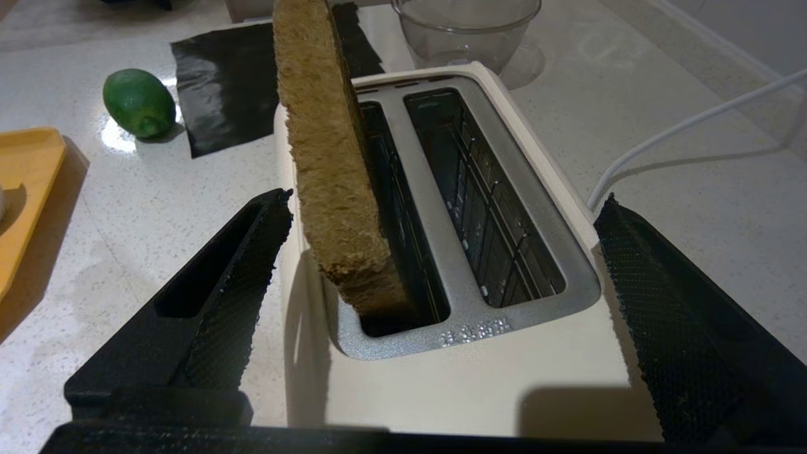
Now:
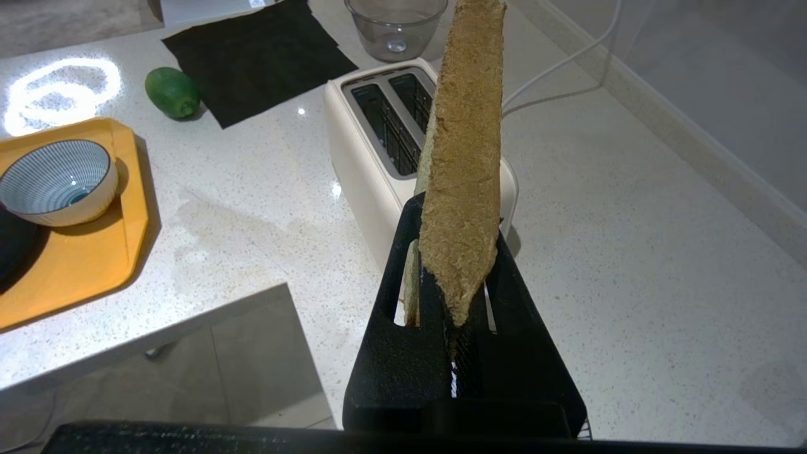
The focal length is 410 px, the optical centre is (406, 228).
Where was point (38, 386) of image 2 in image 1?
out of view
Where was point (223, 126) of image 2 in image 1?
[194, 154]
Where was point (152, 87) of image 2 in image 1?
[107, 93]
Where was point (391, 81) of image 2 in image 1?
[409, 99]
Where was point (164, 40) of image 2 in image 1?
[173, 44]
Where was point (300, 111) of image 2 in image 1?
hidden
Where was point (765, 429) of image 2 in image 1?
out of view
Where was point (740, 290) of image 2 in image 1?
out of view
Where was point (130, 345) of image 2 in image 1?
out of view
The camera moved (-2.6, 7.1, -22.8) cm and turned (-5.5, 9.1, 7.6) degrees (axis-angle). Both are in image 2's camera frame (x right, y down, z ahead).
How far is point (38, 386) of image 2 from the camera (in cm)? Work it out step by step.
Match in image 1: out of view, so can't triangulate
Estimated depth ≈ 42.4 cm
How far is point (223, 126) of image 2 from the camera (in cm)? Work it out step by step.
Match in image 1: (194, 154)
Lens distortion: small
With the camera's turn undone = (194, 154) rotated by (5.5, -9.1, -7.6) degrees = (86, 140)
Parallax in x = 86 − 223 = -137 px
Pixels from centre = 86 − 406 = -320 px
Depth = (focal length × move right − pixels from centre × move ahead) / parallax = (410 × (-2.6) − (-320) × (-22.8)) / (-137) = (-1066 − 7296) / (-137) = -8362 / (-137) = 61.0 cm
